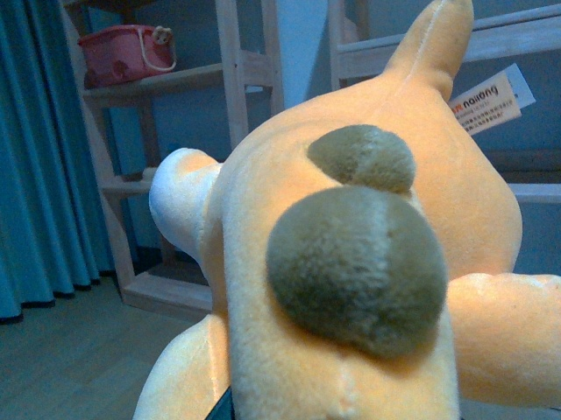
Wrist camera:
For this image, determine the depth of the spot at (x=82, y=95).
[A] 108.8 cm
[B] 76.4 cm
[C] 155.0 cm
A
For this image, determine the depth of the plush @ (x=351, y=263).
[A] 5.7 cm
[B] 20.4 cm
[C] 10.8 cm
A
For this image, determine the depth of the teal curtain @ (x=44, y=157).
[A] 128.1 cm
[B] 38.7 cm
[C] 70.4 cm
A
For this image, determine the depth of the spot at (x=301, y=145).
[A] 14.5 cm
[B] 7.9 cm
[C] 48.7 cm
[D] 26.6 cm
B
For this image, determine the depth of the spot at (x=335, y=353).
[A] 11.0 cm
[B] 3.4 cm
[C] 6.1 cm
C
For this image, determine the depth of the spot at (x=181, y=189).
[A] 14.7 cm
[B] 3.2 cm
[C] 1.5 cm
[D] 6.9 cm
A
